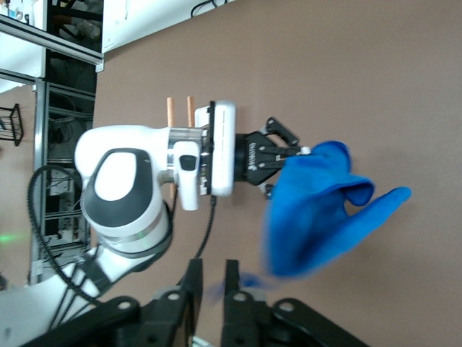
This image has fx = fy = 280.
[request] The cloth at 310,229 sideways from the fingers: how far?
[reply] Right by 9.8cm
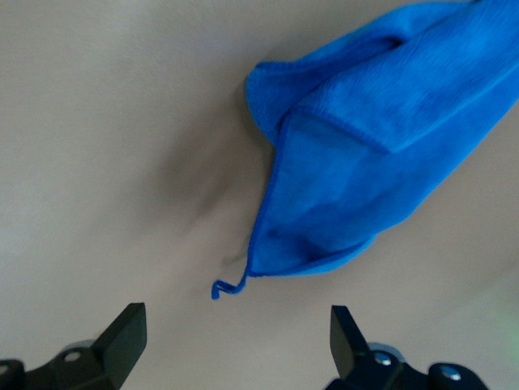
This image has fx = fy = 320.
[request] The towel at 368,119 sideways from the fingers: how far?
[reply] Right by 8.1cm
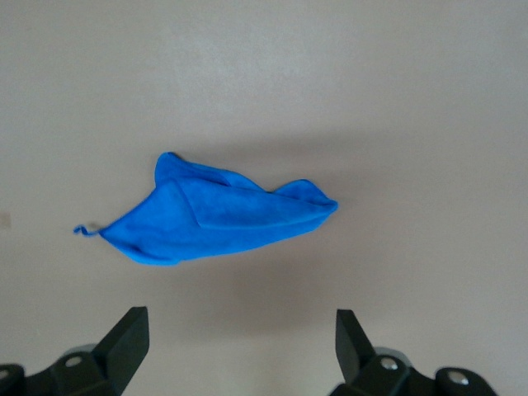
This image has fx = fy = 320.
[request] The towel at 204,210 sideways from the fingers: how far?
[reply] Left by 7.1cm
